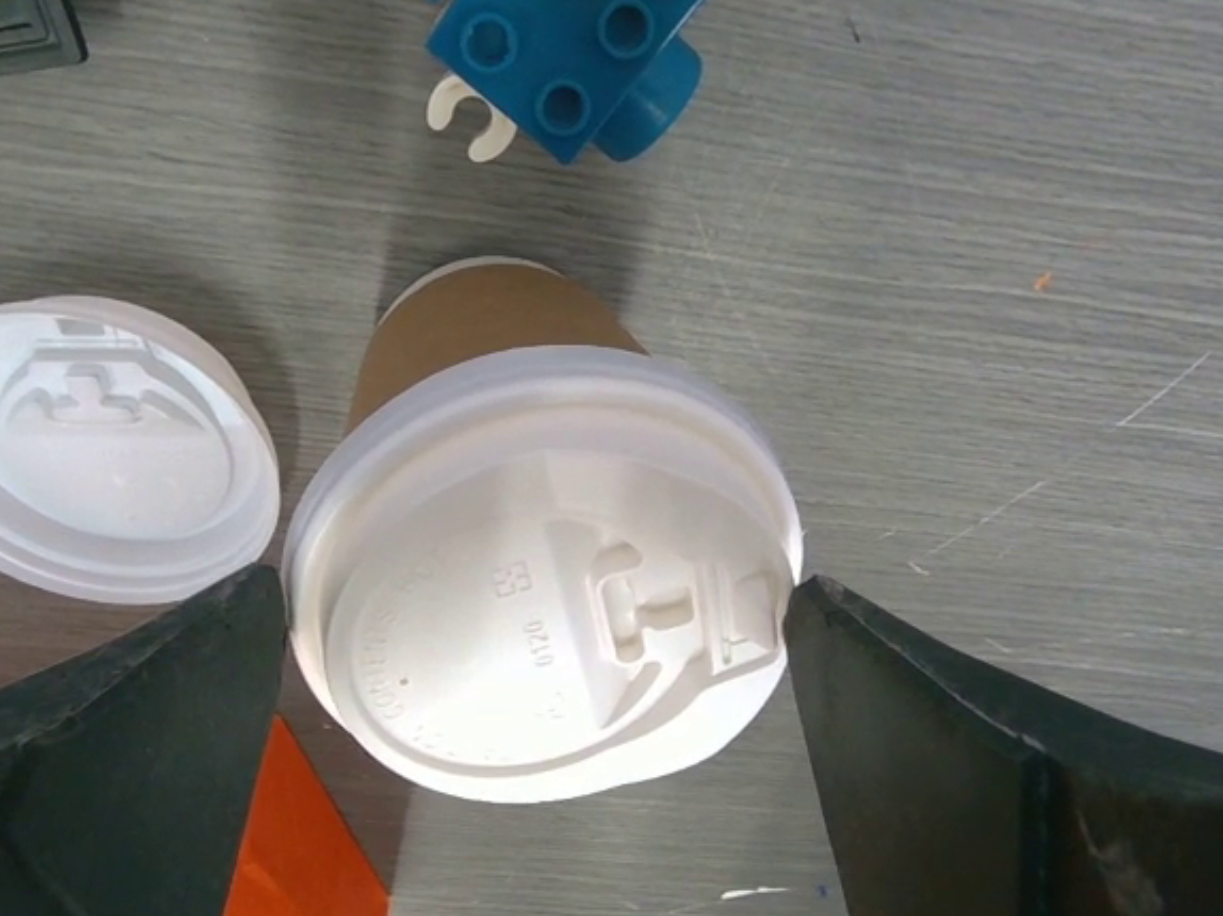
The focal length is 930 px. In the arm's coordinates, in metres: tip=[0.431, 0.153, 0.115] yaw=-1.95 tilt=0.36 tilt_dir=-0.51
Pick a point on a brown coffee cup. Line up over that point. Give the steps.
Brown coffee cup: at (491, 305)
Spot straight below the gripper: (532, 587)
Offset right in the picture ≈ -0.005 m
Offset up in the picture ≈ 0.027 m
Picture right, in the arm's axes = (cos(yaw), sin(yaw)) = (cos(-1.95), sin(-1.95)) = (-0.370, -0.929)
Picture up, in the arm's axes = (-sin(yaw), cos(yaw)) = (0.929, -0.370)
Move = offset right · picture right + offset up · picture up = -0.005 · (-0.370, -0.929) + 0.027 · (0.929, -0.370) = (0.027, -0.005) m
Target = tip + move = (0.431, 0.153) + (0.027, -0.005) = (0.458, 0.148) m
Distance to move = √(0.027² + (-0.005)²) = 0.027 m
Lined up before moving (within 0.02 m)? 0.027 ≥ 0.02, so no
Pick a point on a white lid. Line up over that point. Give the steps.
White lid: at (69, 420)
Spot straight below the gripper: (532, 587)
Offset right in the picture ≈ -0.114 m
Offset up in the picture ≈ -0.012 m (measured in the arm's xy plane; from this camera angle, the point appears above the landing spot)
Picture right, in the arm's axes = (cos(yaw), sin(yaw)) = (cos(-1.95), sin(-1.95)) = (-0.370, -0.929)
Picture up, in the arm's axes = (-sin(yaw), cos(yaw)) = (0.929, -0.370)
Move = offset right · picture right + offset up · picture up = -0.114 · (-0.370, -0.929) + (-0.012) · (0.929, -0.370) = (0.031, 0.110) m
Target = tip + move = (0.431, 0.153) + (0.031, 0.110) = (0.462, 0.263) m
Distance to move = √(0.031² + 0.110²) = 0.114 m
Lined up before moving (within 0.02 m)? 0.114 ≥ 0.02, so no
